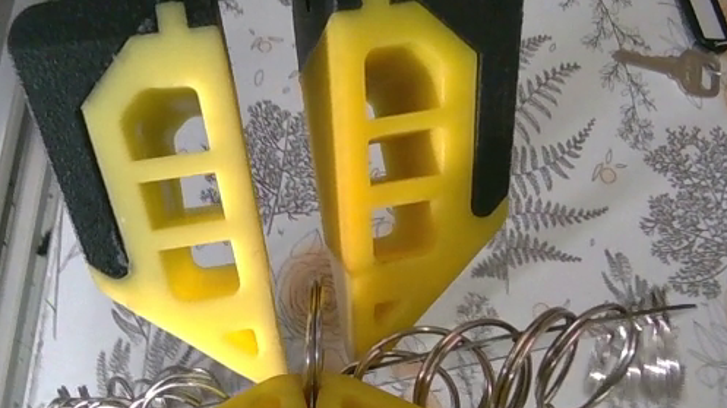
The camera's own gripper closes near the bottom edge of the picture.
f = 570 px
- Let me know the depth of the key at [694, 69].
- Approximately 28.0 cm.
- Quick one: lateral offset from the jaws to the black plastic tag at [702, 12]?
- 20.4 cm to the right.
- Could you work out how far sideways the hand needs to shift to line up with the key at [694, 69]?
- 19.4 cm to the right.
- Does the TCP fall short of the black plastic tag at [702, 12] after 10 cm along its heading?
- Yep.
